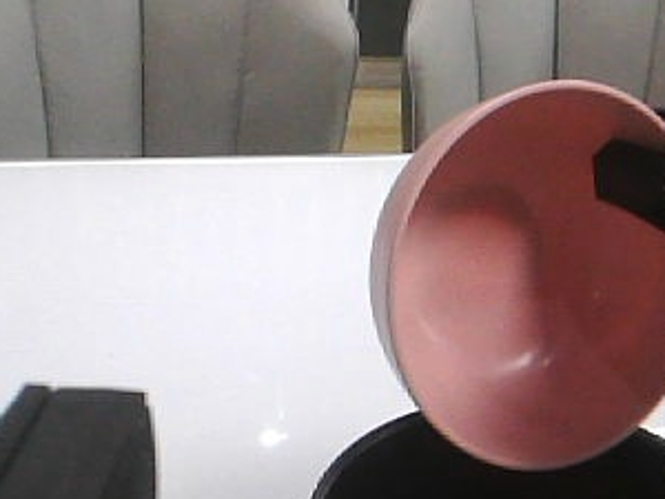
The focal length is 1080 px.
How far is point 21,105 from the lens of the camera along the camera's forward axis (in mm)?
1266

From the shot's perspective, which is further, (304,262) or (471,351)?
(304,262)

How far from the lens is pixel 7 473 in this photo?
9.4 centimetres

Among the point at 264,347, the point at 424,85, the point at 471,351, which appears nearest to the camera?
the point at 471,351

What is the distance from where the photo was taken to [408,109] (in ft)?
4.226

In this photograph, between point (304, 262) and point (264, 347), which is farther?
point (304, 262)

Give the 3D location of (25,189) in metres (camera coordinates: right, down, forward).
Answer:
(-0.234, -0.046, 0.857)

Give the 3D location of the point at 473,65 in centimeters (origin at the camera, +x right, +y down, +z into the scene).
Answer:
(17.5, -22.9, 133.6)

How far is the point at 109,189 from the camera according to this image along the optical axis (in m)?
0.864

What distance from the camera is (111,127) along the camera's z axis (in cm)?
134.7

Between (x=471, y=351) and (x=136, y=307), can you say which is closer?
(x=471, y=351)

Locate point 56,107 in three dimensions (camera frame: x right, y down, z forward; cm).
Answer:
(-32.3, -16.7, 130.6)

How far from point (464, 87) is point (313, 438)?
819 mm

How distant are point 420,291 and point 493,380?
1.73 inches

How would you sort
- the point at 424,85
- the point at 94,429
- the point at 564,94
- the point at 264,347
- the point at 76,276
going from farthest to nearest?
the point at 424,85
the point at 76,276
the point at 264,347
the point at 564,94
the point at 94,429

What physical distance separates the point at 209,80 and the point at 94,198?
0.516m

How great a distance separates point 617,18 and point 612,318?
1.053 m

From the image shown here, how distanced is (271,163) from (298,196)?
72 mm

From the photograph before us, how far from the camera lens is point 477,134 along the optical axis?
1.224ft

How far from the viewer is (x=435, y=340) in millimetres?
390

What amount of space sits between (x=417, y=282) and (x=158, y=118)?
1020 millimetres

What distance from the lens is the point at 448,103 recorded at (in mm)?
1300

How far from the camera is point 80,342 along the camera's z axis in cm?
66.3
